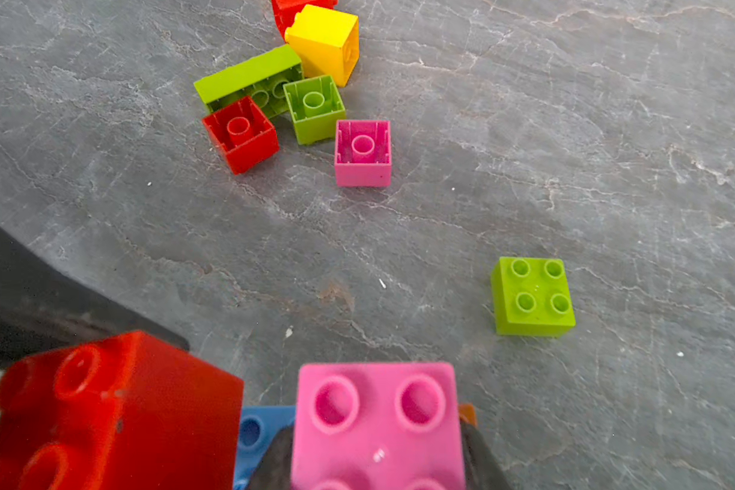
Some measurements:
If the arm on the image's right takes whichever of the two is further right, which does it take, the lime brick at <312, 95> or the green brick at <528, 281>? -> the green brick
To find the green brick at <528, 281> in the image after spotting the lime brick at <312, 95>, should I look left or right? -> right
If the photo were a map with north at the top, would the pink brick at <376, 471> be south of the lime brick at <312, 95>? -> yes
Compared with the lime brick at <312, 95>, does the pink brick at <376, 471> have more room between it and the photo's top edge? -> yes
